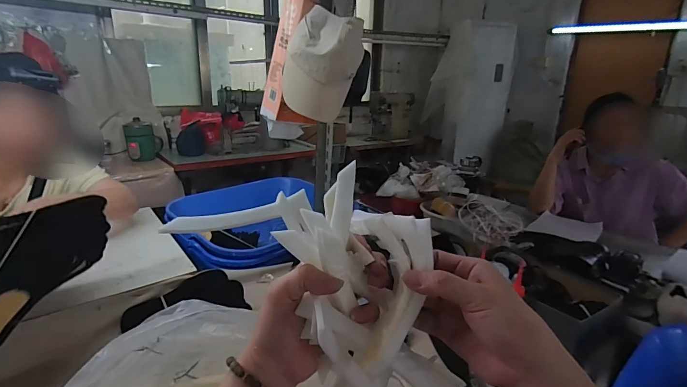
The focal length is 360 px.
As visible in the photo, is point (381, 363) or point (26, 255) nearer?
point (381, 363)

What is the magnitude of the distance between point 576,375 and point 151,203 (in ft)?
6.534

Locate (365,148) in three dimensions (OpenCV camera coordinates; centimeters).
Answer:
(16.1, -34.5, 271.5)

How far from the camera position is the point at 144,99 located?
213.6cm

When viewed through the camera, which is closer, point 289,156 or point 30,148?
point 30,148

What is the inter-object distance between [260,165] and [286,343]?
2.173 metres

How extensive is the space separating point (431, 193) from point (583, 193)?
0.615 m

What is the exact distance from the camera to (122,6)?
1732 millimetres

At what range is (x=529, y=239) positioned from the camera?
107.1 cm

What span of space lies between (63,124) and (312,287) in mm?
1180

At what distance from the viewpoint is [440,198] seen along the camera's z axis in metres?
1.176

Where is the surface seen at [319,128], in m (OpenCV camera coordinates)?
(-0.065, -0.175, 0.958)

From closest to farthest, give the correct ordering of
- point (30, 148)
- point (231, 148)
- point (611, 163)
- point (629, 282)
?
point (629, 282) < point (30, 148) < point (611, 163) < point (231, 148)

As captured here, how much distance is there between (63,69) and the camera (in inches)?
71.95

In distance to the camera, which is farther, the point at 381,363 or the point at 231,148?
the point at 231,148

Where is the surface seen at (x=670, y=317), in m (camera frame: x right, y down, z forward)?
(0.680, 0.258, 0.770)

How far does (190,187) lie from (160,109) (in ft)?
1.759

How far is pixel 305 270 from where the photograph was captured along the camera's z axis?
0.293m

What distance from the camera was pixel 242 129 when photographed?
230.5 cm

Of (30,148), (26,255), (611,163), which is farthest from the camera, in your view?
(611,163)

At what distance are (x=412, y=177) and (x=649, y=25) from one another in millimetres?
1985

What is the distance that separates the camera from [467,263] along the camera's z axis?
322 millimetres

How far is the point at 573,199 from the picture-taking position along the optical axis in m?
1.397
